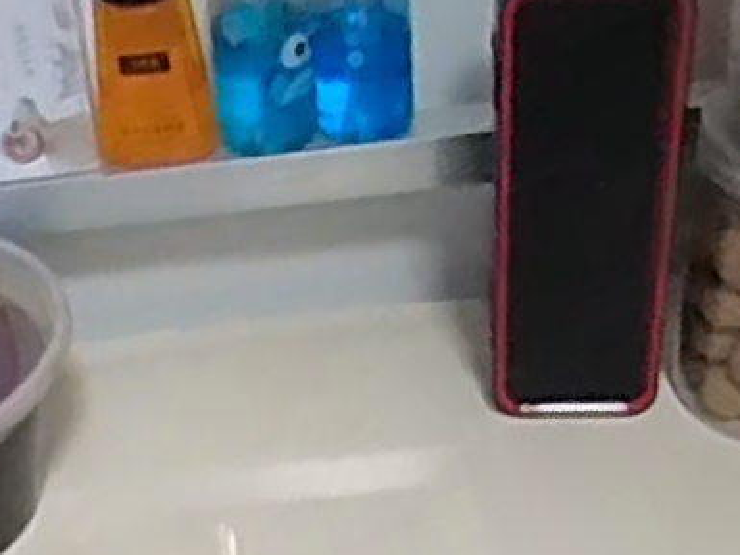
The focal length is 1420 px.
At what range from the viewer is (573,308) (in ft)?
2.01

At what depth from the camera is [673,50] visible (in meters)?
0.48

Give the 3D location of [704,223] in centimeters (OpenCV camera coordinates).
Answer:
(11.7, -1.9, 52.4)

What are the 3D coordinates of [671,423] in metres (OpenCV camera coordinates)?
(0.113, 0.056, 0.560)

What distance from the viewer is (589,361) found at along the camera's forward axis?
2.005ft

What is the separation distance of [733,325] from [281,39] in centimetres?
19.5

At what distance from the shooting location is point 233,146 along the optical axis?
22.16 inches

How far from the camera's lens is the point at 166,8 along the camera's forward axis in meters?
0.53

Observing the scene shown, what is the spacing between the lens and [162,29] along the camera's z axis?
1.762ft

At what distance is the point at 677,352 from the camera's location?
561mm

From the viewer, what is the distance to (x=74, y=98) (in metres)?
0.53

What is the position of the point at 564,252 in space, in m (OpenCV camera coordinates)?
(0.080, -0.010, 0.614)

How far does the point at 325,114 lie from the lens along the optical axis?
562 millimetres
